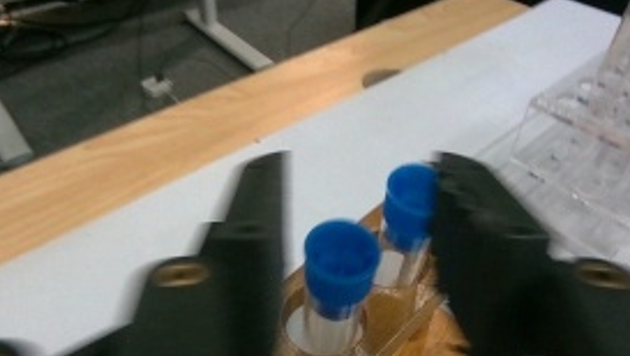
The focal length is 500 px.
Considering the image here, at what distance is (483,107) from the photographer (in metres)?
0.370

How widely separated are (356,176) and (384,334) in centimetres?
18.0

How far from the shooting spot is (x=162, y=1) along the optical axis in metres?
1.969

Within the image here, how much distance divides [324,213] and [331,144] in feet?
0.207

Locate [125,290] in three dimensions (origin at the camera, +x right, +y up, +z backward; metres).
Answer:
(-0.091, -0.054, -0.240)

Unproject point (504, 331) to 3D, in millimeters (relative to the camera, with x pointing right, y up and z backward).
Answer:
(29, -24, -77)

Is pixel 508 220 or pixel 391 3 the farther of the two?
pixel 391 3

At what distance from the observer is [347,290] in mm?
88

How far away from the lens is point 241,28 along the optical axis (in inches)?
71.94

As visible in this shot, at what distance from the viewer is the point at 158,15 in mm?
1878

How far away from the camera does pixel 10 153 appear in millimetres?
1214

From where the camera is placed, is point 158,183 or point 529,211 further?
point 158,183

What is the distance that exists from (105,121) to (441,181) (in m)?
1.431

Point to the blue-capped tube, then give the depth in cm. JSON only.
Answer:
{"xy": [340, 283], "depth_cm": 8.7}

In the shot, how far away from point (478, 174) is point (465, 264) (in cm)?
1.9

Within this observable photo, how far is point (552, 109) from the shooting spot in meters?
0.243

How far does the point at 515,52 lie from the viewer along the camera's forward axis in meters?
0.438

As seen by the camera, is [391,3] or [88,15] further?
[88,15]
